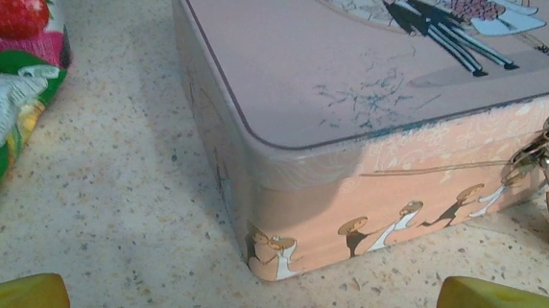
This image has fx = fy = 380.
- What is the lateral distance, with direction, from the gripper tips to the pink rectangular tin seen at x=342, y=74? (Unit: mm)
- 33 mm to the right
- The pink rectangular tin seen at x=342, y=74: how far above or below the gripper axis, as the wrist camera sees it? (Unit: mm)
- 39 mm up
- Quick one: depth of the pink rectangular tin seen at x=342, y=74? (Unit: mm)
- 137 mm
